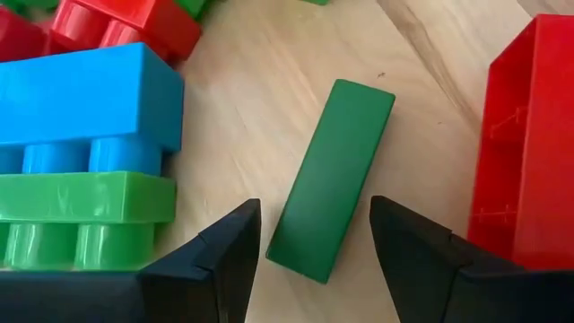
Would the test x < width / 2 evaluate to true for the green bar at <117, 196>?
yes
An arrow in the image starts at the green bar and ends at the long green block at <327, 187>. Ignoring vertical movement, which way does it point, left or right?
right
